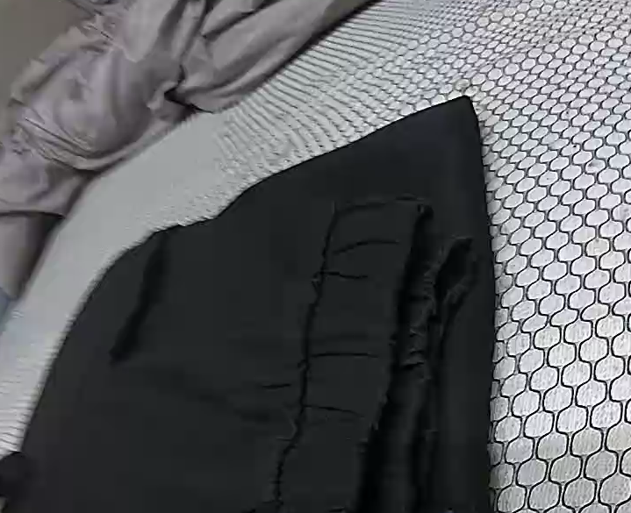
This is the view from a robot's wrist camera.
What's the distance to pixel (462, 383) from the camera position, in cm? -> 17.3 cm
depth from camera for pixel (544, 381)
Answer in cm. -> 15.9 cm
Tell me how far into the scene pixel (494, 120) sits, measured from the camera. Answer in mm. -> 270 mm
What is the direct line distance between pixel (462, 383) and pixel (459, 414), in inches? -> 0.5 in
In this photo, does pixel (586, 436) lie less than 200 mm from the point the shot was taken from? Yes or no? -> yes
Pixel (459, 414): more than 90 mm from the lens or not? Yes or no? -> yes
